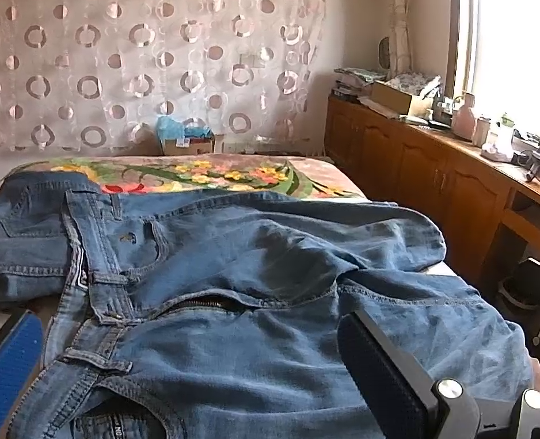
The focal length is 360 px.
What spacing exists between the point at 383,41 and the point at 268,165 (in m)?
1.49

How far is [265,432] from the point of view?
0.22m

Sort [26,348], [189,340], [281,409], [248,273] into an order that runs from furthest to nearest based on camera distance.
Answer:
[248,273] > [189,340] > [281,409] > [26,348]

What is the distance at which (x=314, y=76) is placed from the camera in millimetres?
2258

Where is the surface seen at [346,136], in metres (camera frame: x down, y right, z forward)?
(-0.539, 0.518, 2.270)

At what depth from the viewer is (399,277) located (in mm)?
419

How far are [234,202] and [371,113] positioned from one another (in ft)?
5.61

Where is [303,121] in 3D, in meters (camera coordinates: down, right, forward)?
(-0.663, 0.243, 2.372)

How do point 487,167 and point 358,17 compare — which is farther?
point 358,17

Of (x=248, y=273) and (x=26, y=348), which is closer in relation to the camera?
(x=26, y=348)

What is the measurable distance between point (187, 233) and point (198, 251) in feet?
0.17

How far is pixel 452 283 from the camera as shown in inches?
17.70

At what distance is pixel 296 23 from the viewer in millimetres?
2036

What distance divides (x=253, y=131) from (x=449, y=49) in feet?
4.58

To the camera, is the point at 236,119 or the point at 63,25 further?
the point at 236,119

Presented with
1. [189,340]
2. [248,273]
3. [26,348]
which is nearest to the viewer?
[26,348]

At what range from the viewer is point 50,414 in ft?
0.59

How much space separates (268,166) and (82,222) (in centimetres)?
124.8

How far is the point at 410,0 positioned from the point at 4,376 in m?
2.55

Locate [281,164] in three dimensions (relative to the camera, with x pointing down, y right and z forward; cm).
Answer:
(-25.2, 5.8, 164.1)

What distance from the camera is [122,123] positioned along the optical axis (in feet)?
6.46

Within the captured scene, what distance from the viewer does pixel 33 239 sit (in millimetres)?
341

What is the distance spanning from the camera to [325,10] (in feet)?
6.78
